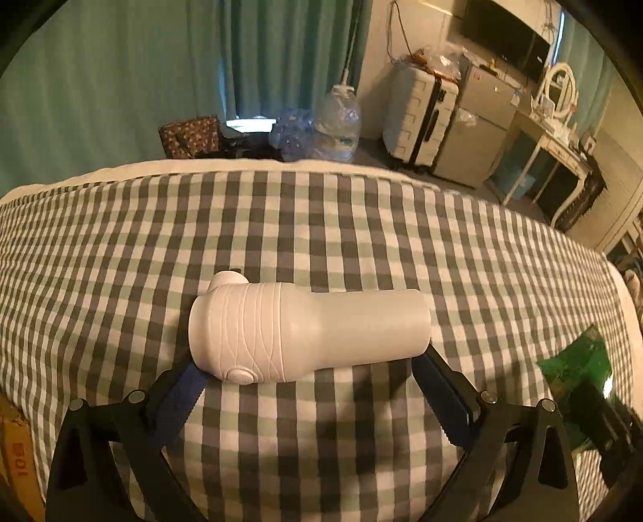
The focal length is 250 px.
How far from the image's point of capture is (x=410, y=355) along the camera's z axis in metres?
0.099

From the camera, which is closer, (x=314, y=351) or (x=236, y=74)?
(x=314, y=351)

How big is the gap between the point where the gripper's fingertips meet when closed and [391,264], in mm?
63

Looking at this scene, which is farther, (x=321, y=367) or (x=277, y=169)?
(x=277, y=169)

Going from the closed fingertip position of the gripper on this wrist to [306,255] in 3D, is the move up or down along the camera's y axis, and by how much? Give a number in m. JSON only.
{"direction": "up", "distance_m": 0.045}

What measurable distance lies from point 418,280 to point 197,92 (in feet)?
5.114

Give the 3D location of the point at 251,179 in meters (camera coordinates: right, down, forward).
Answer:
(-0.041, -0.063, 0.156)

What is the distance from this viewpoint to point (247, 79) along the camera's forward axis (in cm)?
122.2

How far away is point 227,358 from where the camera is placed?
0.082 m

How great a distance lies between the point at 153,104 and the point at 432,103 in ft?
4.351

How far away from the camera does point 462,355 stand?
0.118 metres

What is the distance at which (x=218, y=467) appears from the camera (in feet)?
0.262

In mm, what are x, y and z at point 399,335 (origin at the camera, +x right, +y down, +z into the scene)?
(35, 25, 94)

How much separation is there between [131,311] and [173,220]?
0.067 m

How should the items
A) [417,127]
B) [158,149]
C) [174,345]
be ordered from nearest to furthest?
[174,345]
[158,149]
[417,127]

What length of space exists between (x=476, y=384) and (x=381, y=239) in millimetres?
106

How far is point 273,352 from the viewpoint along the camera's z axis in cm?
8.4

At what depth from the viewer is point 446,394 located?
0.241 ft

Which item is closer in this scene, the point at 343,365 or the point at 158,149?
the point at 343,365

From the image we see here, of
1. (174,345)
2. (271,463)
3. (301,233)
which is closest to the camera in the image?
(271,463)

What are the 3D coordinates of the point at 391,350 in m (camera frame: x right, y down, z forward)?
(0.033, 0.032, 0.095)

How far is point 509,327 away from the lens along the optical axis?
127mm

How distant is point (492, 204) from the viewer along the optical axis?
0.563ft

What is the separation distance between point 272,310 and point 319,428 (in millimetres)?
60

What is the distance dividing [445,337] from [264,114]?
5.992 feet

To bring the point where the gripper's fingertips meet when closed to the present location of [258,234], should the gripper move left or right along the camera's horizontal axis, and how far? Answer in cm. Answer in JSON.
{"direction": "left", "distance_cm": 3.2}

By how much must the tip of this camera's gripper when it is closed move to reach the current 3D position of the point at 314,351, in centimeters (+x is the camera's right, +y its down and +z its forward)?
(0.1, -0.5, -4.1)
